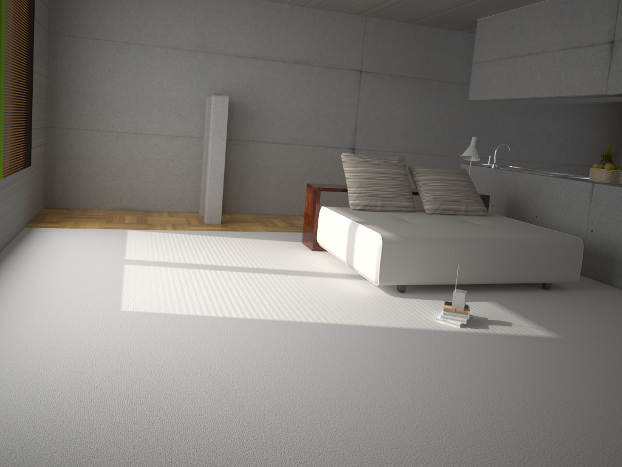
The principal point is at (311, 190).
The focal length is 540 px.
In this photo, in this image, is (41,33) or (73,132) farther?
(73,132)

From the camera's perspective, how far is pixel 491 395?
2.89 metres

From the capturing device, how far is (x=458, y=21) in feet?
26.7

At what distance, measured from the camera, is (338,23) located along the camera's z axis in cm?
821

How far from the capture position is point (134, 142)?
753 centimetres

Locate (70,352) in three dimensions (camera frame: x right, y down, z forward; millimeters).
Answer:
(-1337, 903, 2987)

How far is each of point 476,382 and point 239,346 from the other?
55.0 inches

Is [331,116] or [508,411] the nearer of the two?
[508,411]

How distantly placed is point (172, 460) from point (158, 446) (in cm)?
12

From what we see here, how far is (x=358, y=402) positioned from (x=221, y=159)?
474 centimetres

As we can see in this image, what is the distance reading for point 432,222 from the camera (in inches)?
212

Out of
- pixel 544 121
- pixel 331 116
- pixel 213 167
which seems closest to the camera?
pixel 213 167

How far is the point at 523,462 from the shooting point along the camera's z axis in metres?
2.30

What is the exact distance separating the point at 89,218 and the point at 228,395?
482cm

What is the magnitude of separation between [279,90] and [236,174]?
142cm

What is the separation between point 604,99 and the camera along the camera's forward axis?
6216 millimetres

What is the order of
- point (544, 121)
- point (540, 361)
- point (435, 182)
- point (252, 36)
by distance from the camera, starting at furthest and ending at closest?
point (544, 121) → point (252, 36) → point (435, 182) → point (540, 361)

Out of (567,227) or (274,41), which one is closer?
(567,227)

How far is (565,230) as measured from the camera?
614 cm

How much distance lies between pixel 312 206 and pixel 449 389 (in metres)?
3.33

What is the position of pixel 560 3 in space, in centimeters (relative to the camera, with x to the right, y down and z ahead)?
(296, -222, 637)

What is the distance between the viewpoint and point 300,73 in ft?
26.7

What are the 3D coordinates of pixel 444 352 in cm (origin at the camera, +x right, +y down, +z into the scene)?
(85, 103, 343)
